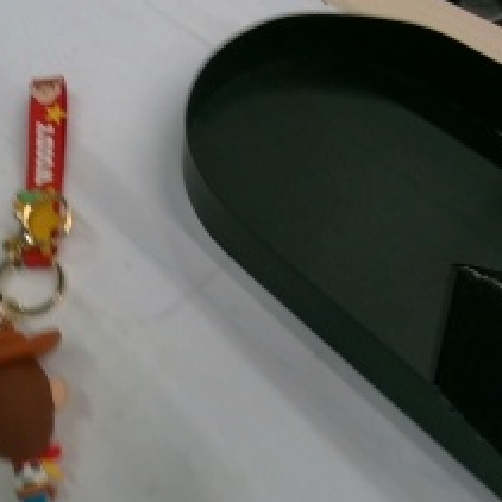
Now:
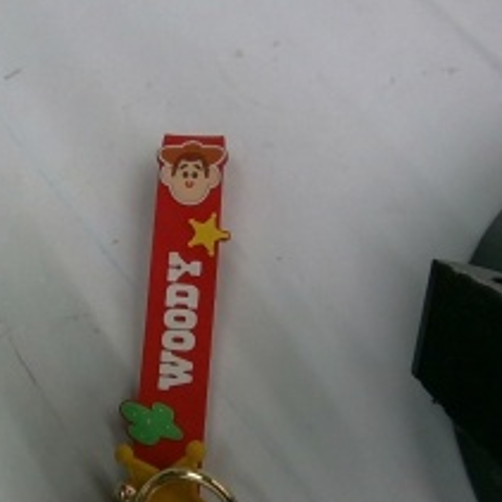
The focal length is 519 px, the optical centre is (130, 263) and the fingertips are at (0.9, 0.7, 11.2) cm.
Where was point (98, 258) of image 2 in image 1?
[3, 141]
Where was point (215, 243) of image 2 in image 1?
[60, 119]
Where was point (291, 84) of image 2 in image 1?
[101, 59]
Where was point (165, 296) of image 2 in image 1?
[36, 143]
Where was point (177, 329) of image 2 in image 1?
[43, 158]
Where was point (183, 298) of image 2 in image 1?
[45, 143]
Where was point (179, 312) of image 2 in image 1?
[44, 150]
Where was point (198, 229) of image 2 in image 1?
[50, 112]
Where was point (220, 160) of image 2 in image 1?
[61, 83]
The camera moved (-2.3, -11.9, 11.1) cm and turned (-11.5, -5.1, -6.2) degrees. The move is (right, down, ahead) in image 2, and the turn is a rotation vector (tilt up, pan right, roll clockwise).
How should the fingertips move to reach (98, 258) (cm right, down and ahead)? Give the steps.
Same point in image 1: (3, 141)
Lens distortion: small
With the camera's turn undone = (3, 141) rotated by (11.5, 5.1, 6.2) degrees = (64, 16)
Disparity in y = 16 - 258 = -242 px
Pixels from centre = 16 - 263 = -247 px
Depth = (focal length * move down - pixels from centre * move ahead) / disparity = (519 * (-11.9) - (-247) * 11.1) / (-242) = (-6176.1 - (-2741.7)) / (-242) = -3434.4 / (-242) = 14.2 cm
Right of the camera = (x - centre x) * depth / focal length = (98 - 130) * 14.2 / 519 = -0.9 cm
Down from the camera = (y - centre y) * depth / focal length = (258 - 263) * 14.2 / 519 = -0.1 cm
Offset = (right, down, depth) - fingertips = (-0.9, -0.1, 14.2) - (0.9, 0.7, 11.2) = (-1.8, -0.8, 3.0) cm
Between the fingers? no
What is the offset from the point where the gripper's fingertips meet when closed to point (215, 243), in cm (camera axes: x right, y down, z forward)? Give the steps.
Same point in image 1: (60, 119)
Lens distortion: small
With the camera's turn undone = (60, 119) rotated by (11.5, 5.1, 6.2) degrees = (126, -5)
Disparity in y = -5 - 243 = -248 px
Pixels from centre = -5 - 263 = -268 px
Depth = (focal length * move down - pixels from centre * move ahead) / disparity = (519 * (-11.9) - (-268) * 11.1) / (-248) = (-6176.1 - (-2974.8)) / (-248) = -3201.3 / (-248) = 12.9 cm
Right of the camera = (x - centre x) * depth / focal length = (215 - 130) * 12.9 / 519 = 2.1 cm
Down from the camera = (y - centre y) * depth / focal length = (243 - 263) * 12.9 / 519 = -0.5 cm
Offset = (right, down, depth) - fingertips = (2.1, -0.5, 12.9) - (0.9, 0.7, 11.2) = (1.2, -1.2, 1.7) cm
Between the fingers? no
